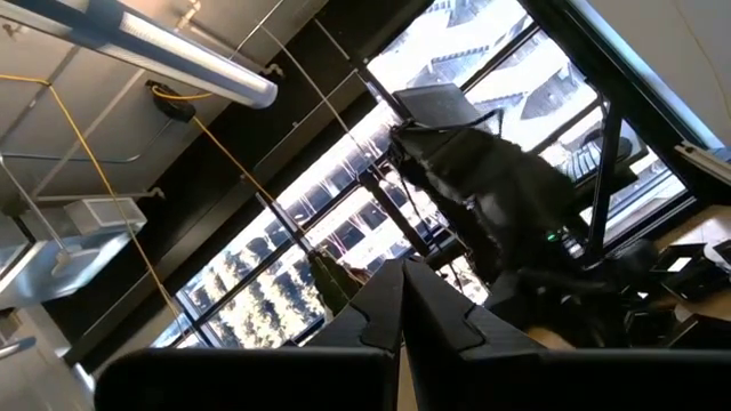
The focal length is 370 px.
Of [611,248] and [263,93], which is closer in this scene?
[611,248]

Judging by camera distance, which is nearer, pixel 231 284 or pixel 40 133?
pixel 40 133

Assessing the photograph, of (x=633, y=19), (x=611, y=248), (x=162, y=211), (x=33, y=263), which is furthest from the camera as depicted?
(x=162, y=211)

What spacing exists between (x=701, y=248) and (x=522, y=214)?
15.10 inches

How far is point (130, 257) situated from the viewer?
341.3cm

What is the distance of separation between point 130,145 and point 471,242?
9.775ft

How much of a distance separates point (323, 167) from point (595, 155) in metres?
2.38

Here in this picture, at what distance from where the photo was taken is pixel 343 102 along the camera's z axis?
2.90 meters

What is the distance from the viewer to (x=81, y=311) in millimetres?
3540

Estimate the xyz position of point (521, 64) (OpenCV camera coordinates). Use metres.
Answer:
(1.179, -1.119, 2.843)

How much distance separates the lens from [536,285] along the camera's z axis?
324 millimetres

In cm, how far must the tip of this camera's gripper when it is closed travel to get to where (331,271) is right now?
56.9

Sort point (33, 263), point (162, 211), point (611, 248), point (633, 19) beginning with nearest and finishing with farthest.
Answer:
point (611, 248), point (633, 19), point (33, 263), point (162, 211)

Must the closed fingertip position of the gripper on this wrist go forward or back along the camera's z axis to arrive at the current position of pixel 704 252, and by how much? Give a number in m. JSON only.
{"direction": "forward", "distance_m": 0.389}

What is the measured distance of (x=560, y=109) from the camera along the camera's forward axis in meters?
2.85

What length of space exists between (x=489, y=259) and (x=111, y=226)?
10.464 ft

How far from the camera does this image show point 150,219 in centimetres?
339.5

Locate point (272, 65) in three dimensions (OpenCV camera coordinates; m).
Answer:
(-0.789, -1.174, 3.013)

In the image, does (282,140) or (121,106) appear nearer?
(121,106)

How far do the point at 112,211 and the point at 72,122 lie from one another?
0.89 m

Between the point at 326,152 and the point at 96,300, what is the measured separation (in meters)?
2.65

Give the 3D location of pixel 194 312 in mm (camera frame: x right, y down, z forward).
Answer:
(-1711, 1013, 3612)

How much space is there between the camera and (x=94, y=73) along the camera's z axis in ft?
7.14

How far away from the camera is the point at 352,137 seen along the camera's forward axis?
3.08 metres

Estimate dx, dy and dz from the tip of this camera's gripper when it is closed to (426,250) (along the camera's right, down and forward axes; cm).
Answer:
(19.9, 13.2, 123.6)

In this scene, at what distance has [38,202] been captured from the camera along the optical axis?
2673 millimetres

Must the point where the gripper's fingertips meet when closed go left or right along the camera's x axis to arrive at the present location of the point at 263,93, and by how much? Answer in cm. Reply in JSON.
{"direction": "left", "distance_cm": 67.8}
